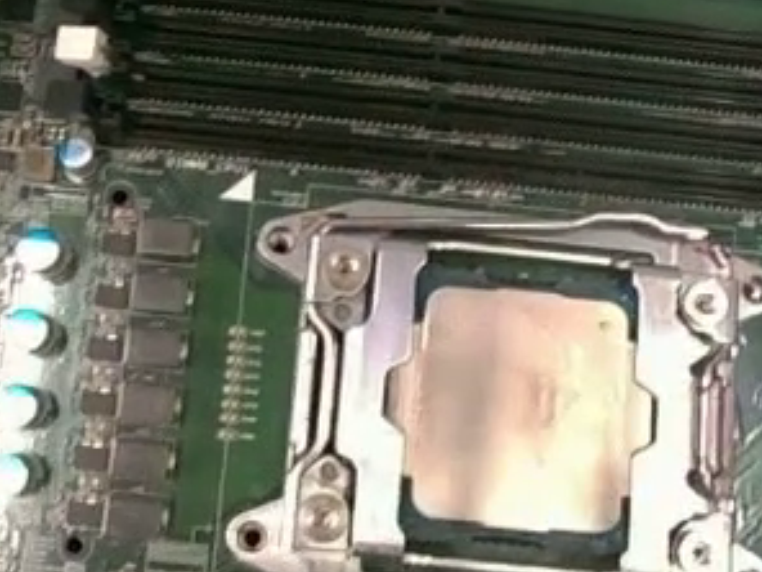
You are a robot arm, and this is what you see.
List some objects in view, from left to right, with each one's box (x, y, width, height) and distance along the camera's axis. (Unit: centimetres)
- blue capacitor: [3, 307, 56, 46]; 18.7 cm
- blue capacitor: [13, 227, 59, 54]; 18.8 cm
- blue capacitor: [57, 134, 41, 49]; 19.2 cm

